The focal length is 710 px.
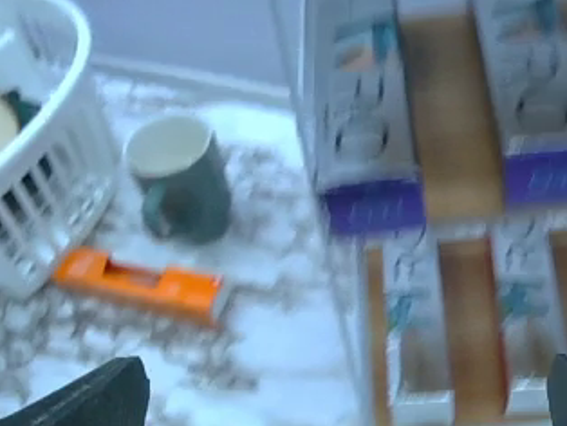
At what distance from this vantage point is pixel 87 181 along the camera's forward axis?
2.455 feet

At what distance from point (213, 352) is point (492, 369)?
0.241m

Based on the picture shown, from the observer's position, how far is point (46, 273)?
27.72 inches

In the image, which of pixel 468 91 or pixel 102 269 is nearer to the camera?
pixel 468 91

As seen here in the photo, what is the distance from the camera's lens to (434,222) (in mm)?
352

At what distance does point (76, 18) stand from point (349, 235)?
1.585 ft

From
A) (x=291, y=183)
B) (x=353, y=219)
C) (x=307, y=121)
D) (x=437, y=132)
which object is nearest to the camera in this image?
(x=353, y=219)

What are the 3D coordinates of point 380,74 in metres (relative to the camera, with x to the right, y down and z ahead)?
(0.051, -0.071, 0.373)

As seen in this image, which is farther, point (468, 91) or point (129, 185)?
point (129, 185)

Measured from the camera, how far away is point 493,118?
344mm

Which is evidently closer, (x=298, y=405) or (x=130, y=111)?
(x=298, y=405)

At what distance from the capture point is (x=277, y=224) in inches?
28.17

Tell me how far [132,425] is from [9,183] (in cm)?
52.2

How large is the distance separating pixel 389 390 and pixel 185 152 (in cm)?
29.8

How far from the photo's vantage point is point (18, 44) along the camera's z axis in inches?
33.52

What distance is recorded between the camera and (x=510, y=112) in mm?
333

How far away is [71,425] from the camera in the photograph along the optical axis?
115 mm

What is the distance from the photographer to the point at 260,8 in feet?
2.621

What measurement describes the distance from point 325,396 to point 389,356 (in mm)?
79

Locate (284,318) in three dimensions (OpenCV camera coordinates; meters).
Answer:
(0.002, 0.095, 0.635)

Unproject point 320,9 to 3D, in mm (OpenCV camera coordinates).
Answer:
(23, -117, 425)

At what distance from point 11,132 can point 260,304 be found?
0.311m

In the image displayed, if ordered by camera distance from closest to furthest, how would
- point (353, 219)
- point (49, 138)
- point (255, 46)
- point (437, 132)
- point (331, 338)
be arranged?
point (353, 219) < point (437, 132) < point (331, 338) < point (49, 138) < point (255, 46)
